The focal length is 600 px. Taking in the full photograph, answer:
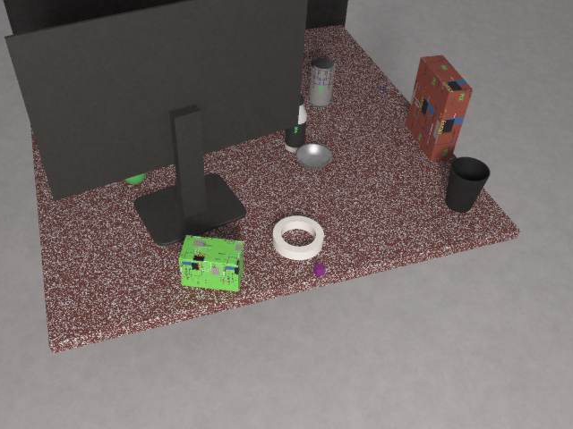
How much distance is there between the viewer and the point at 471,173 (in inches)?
55.22

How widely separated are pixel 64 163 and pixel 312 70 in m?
0.765

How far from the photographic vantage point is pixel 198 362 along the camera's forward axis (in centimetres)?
210.2

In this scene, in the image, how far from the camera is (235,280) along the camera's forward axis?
1178 mm

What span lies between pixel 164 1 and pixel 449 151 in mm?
956

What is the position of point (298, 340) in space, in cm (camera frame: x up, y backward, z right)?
(-46.4, -218.8, 4.4)

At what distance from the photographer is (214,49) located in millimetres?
1125

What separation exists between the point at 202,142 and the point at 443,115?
0.591 metres

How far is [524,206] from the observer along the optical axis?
2.783 meters

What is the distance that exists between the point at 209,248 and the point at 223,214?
0.186 meters

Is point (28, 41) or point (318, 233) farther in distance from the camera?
point (318, 233)

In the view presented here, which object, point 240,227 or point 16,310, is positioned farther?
point 16,310

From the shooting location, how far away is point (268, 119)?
4.300 feet

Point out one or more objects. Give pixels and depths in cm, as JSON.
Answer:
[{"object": "monitor", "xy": [161, 99], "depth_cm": 113.4}, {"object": "can", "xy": [321, 82], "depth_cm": 163.1}, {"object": "box", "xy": [438, 106], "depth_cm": 145.6}]

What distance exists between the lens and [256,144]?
1554 mm

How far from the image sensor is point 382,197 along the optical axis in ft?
4.686

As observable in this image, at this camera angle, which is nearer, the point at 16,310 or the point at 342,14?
the point at 342,14

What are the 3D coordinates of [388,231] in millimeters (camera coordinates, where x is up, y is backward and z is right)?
(-39, -1347, 229)
